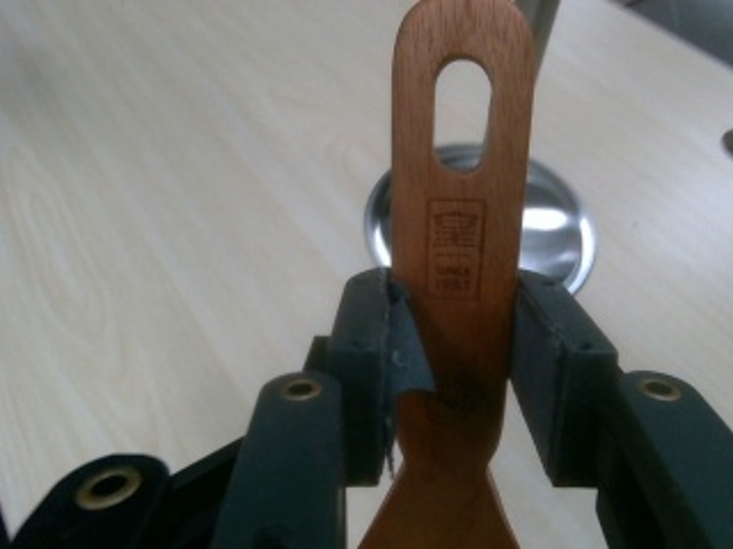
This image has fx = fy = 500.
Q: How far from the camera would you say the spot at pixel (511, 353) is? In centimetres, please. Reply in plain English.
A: 9.5 cm, roughly.
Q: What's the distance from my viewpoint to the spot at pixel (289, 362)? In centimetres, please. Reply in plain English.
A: 27.0 cm.
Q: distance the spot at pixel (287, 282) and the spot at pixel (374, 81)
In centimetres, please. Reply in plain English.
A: Roughly 19.7 cm in a straight line.
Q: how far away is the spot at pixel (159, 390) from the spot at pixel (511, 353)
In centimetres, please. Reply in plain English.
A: ~21.8 cm
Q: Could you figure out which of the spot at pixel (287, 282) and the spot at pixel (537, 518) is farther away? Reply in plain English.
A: The spot at pixel (287, 282) is more distant.
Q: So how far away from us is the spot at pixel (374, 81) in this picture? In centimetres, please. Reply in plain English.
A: About 39.9 cm from the camera.
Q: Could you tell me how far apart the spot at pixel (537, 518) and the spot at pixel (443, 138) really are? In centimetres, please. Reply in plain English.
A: Best guess: 25.6 cm.
